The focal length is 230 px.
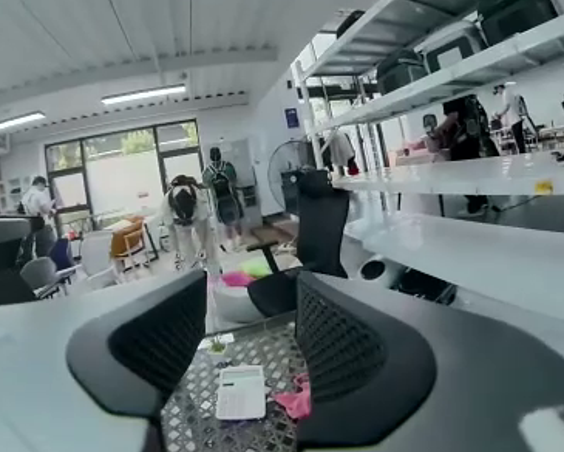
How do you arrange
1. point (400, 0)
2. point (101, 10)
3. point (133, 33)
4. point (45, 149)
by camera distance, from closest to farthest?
1. point (400, 0)
2. point (101, 10)
3. point (133, 33)
4. point (45, 149)

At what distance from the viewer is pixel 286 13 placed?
184.8 cm

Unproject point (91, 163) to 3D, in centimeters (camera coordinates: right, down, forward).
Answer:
(-395.9, -109.2, 376.8)

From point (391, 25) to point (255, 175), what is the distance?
12.481ft

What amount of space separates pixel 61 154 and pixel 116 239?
3.20m

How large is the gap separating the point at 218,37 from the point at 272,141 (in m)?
2.77

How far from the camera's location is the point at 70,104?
8.487 ft

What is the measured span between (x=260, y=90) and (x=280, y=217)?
8.176 feet

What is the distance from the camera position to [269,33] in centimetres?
220.1

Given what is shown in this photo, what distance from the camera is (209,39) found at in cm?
203.9

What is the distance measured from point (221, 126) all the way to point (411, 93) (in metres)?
4.26

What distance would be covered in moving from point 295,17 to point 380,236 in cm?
239.4

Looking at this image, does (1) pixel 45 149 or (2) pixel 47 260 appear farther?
(1) pixel 45 149

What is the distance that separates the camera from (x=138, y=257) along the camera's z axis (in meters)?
3.45

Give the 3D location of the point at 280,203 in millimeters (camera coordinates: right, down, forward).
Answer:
(-25, -429, 4543)

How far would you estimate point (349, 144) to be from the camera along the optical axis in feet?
17.02

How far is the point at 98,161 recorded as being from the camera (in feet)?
12.51

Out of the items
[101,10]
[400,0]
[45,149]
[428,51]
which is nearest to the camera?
[400,0]

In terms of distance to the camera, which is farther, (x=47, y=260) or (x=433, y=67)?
(x=47, y=260)

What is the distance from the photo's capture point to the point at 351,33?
0.93m

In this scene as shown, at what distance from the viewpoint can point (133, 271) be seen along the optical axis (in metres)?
3.13

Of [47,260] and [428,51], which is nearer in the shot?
[428,51]

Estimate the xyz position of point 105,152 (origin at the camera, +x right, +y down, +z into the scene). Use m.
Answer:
(-3.668, -1.346, 3.829)
